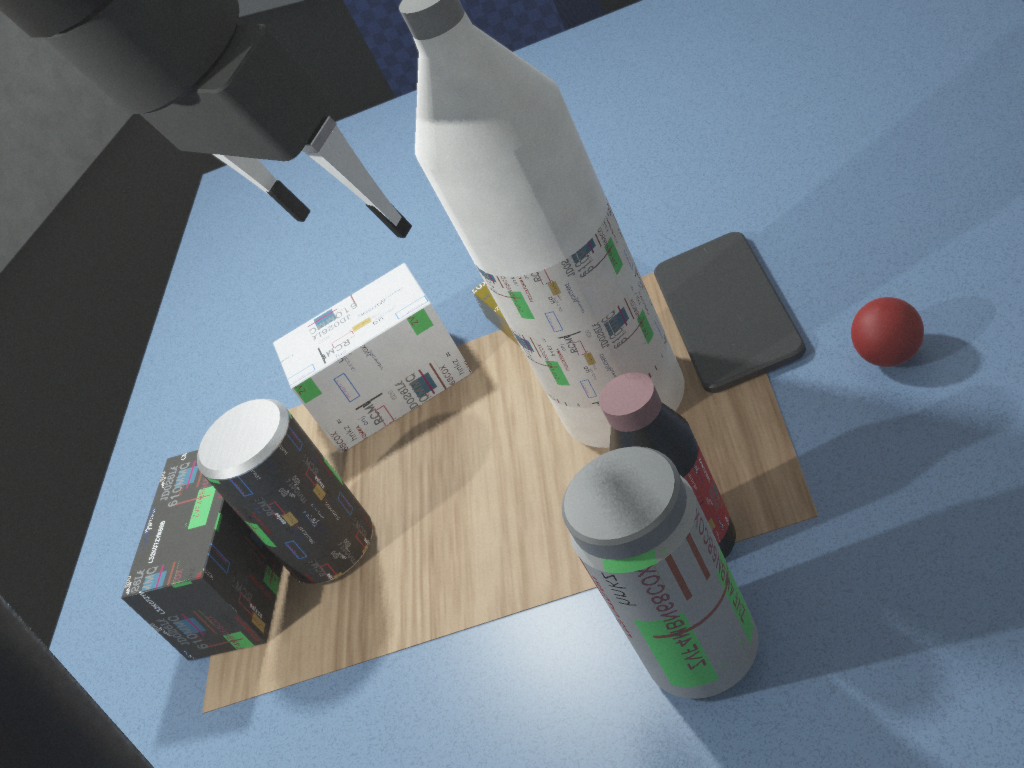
Prompt: checking depth order, the box at [370, 358] or the jar at [661, 571] nearer the camera? Use a full sentence.
Response: Between the jar at [661, 571] and the box at [370, 358], the nearer to the camera turns out to be the jar.

Prompt: Which one's nearer, the phone at [728, 312] or the bottle at [534, 218]? Use a full sentence.
Response: Of the phone at [728, 312] and the bottle at [534, 218], the one in front from the camera's view is the bottle.

Prompt: Estimate depth: pixel [291, 459]. Use a full sentence.
Response: Seen from the camera, pixel [291, 459] lies at a depth of 72.4 centimeters.

Prompt: I want to know how far pixel [771, 192] is from the camera. Use a full sentence.
Response: The distance between the camera and pixel [771, 192] comes out to 88.8 centimeters.

Prompt: I'd like the distance from the camera to pixel [225, 5]. Use a full sentence.
Response: From where the picture was taken, pixel [225, 5] is about 50.6 centimeters away.

Prompt: Now find how far the bottle at [534, 218] is from the phone at [728, 312]. Use a full sentence.
Response: From the phone at [728, 312] to the bottle at [534, 218] it is 21.3 centimeters.

Prompt: how much farther is pixel [45, 633] compared to pixel [552, 345]
Use a full sentence.
Response: Along the optical axis, pixel [45, 633] is offset behind pixel [552, 345] by 138.0 centimeters.

Prompt: Estimate the distance between the camera and pixel [744, 351]. Use a full sentence.
Response: Pixel [744, 351] sits 76.8 centimeters from the camera.

